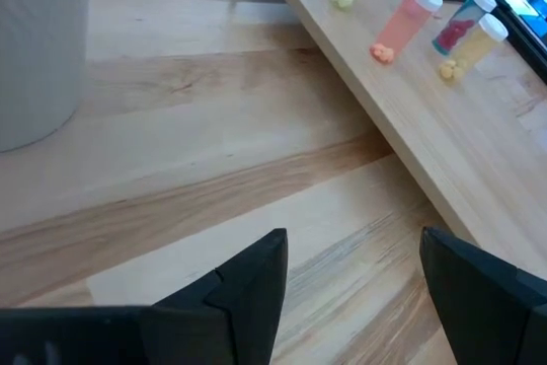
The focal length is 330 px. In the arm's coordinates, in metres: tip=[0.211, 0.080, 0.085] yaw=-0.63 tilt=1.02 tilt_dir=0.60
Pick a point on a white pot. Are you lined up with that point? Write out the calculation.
White pot: pixel (41, 24)
Where the gripper would land if lowered straight down: (256, 306)
Gap right in the picture ~ -0.122 m
Gap up in the picture ~ 0.081 m
Picture right, in the arm's axes = (cos(yaw), sin(yaw)) = (cos(-0.63), sin(-0.63)) = (0.808, -0.589)
Picture up, in the arm's axes = (-sin(yaw), cos(yaw)) = (0.589, 0.808)
Move = gap right * picture right + gap up * picture up = -0.122 * (0.808, -0.589) + 0.081 * (0.589, 0.808) = (-0.051, 0.137) m
New position = tip + move = (0.211, 0.080) + (-0.051, 0.137) = (0.160, 0.217) m
Length of the move = sqrt((-0.051)**2 + 0.137**2) = 0.146 m
Lined up (within 0.02 m)? 0.146 >= 0.02, so no
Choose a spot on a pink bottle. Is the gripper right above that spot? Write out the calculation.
Pink bottle: pixel (392, 37)
Where the gripper would land if lowered straight down: (256, 306)
Gap right in the picture ~ 0.069 m
Gap up in the picture ~ 0.210 m
Picture right, in the arm's axes = (cos(yaw), sin(yaw)) = (cos(-0.63), sin(-0.63)) = (0.808, -0.589)
Picture up, in the arm's axes = (-sin(yaw), cos(yaw)) = (0.589, 0.808)
Move = gap right * picture right + gap up * picture up = 0.069 * (0.808, -0.589) + 0.210 * (0.589, 0.808) = (0.179, 0.129) m
New position = tip + move = (0.211, 0.080) + (0.179, 0.129) = (0.390, 0.209) m
Length of the move = sqrt(0.179**2 + 0.129**2) = 0.221 m
Lined up (within 0.02 m)? 0.221 >= 0.02, so no
